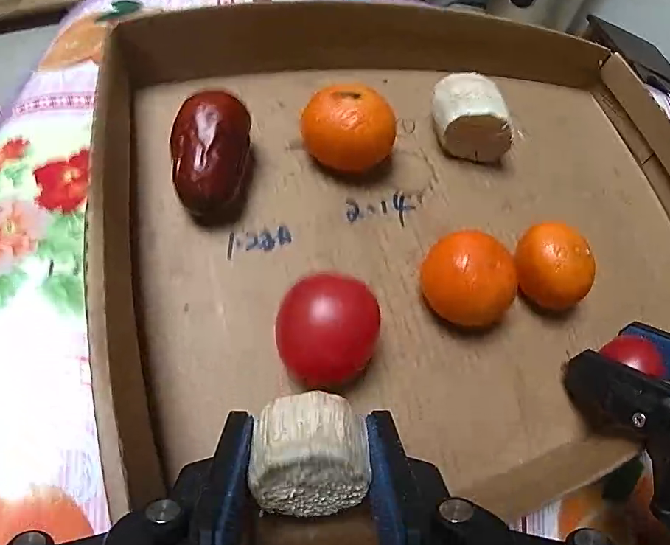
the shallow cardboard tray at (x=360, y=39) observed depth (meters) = 0.199
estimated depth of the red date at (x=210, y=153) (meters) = 0.143
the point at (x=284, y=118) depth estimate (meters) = 0.187
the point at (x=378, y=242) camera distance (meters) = 0.166
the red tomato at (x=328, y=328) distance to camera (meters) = 0.120
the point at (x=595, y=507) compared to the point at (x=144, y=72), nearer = point at (x=595, y=507)
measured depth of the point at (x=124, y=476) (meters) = 0.084
